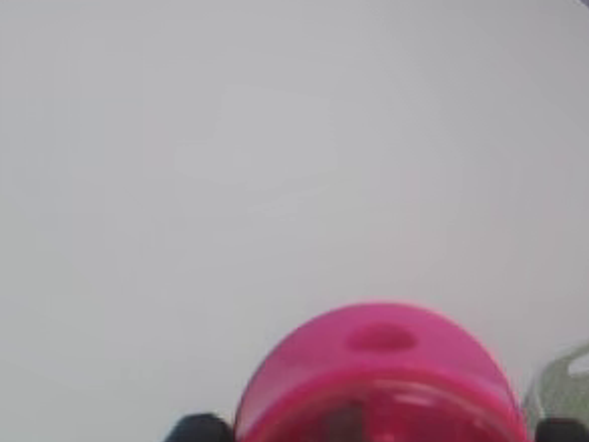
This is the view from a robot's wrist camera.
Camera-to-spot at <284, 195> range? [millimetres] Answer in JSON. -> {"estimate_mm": 605}
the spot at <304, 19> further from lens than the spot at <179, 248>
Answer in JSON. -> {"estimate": true}
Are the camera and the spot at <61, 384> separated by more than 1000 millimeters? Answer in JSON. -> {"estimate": false}
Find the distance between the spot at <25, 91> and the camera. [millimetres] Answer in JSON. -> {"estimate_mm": 611}
